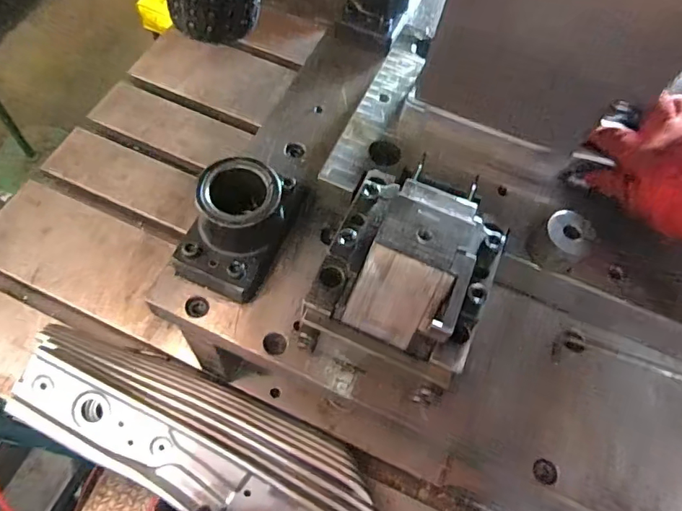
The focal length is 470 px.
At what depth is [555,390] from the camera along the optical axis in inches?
16.62

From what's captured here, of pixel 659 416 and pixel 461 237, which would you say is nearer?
pixel 461 237

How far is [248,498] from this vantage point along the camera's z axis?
18.14 inches

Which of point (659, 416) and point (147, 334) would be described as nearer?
point (659, 416)

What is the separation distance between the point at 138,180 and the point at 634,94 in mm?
726

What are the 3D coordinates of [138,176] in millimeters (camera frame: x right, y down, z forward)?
(-325, -126, 740)

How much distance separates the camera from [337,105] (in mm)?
541

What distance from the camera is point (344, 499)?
48.9 centimetres

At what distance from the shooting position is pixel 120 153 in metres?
0.747

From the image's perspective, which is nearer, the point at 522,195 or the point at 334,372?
the point at 334,372

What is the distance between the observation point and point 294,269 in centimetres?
43.9

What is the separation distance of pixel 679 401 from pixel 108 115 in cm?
86.3

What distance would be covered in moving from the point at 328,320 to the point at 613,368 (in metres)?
0.260

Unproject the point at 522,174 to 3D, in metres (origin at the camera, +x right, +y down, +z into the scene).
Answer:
(0.168, -0.075, 0.461)

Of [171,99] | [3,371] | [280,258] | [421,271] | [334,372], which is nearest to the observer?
[421,271]

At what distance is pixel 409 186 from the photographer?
38.2 centimetres

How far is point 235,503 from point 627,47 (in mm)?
482

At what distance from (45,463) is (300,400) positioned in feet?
3.826

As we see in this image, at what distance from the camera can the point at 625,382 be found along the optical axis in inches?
16.75

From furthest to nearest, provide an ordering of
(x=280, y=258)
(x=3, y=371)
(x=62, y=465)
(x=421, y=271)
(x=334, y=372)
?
(x=62, y=465) → (x=3, y=371) → (x=280, y=258) → (x=334, y=372) → (x=421, y=271)

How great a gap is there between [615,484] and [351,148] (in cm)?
36.0

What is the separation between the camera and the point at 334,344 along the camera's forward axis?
0.405m

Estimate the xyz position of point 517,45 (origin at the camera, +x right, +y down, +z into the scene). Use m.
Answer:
(0.048, -0.057, 0.137)
